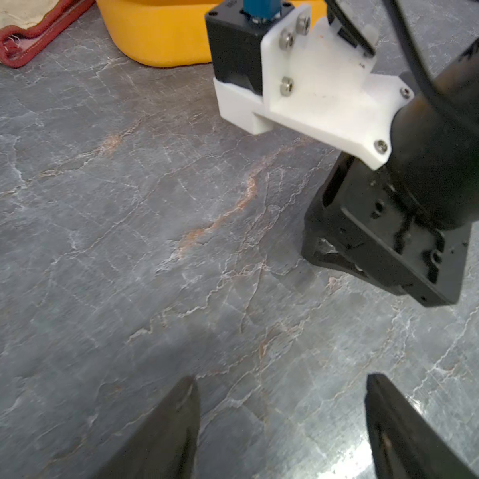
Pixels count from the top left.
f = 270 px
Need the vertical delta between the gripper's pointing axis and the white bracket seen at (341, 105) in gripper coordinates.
up by 8 centimetres

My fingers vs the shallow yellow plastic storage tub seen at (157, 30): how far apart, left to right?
left by 10 centimetres

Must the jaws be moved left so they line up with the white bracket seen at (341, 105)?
no

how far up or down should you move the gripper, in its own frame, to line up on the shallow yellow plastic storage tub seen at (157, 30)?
up by 13 centimetres

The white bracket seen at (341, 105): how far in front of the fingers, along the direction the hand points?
approximately 6 centimetres

